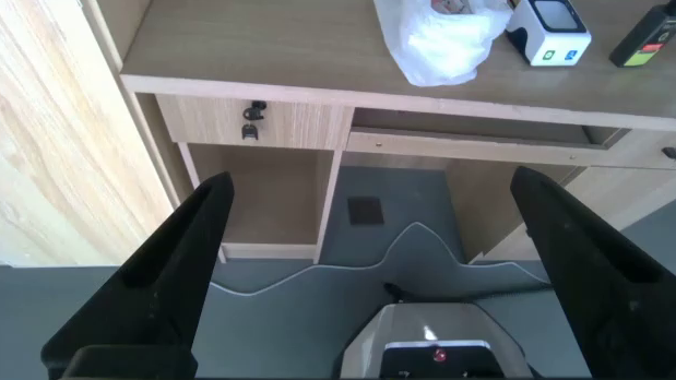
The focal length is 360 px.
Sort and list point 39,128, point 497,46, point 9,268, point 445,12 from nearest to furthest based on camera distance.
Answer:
point 445,12 < point 39,128 < point 497,46 < point 9,268

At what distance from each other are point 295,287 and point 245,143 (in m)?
0.54

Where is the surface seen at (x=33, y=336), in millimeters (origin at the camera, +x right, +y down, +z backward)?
(-729, 351, -840)

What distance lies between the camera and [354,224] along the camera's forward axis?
111.4 cm

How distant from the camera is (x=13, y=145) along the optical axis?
535mm

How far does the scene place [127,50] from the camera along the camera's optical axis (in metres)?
0.46

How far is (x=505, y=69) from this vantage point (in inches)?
22.60

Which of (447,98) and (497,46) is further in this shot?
(497,46)

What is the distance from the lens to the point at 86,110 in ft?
1.60

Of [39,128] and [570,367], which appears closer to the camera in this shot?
[39,128]

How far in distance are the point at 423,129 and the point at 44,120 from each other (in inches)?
22.27

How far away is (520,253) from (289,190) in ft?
2.32

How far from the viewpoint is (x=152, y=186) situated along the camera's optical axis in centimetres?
63.2

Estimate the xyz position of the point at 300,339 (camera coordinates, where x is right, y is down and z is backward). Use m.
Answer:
(-0.096, 0.386, -0.915)

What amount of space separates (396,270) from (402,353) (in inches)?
15.56

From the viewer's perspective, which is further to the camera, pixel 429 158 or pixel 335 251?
pixel 429 158

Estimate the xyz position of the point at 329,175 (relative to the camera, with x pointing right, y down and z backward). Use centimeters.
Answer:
(-1.6, -2.8, -69.5)

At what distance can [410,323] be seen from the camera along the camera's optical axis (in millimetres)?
717

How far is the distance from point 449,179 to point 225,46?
901mm

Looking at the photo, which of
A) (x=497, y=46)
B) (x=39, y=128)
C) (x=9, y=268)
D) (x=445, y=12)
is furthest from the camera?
(x=9, y=268)

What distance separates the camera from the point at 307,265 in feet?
3.35

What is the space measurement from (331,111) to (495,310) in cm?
82.3

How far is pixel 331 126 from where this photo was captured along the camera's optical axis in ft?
1.82
